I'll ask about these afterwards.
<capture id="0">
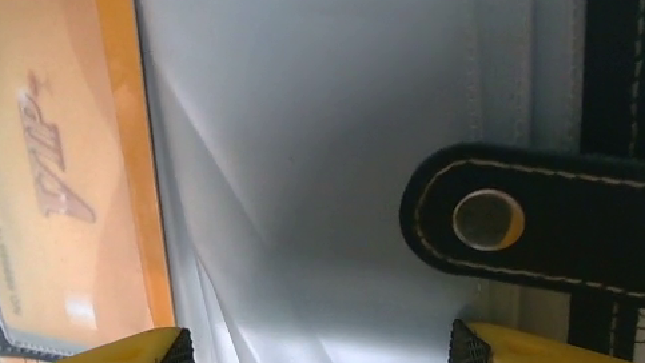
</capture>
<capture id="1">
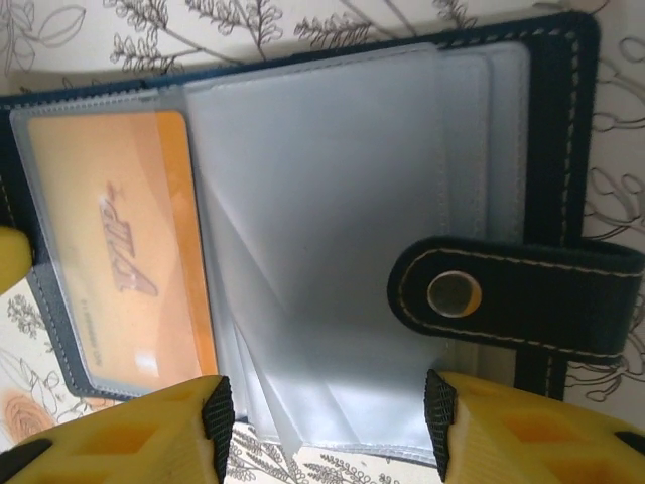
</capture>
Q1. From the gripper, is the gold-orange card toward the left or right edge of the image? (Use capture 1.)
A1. left

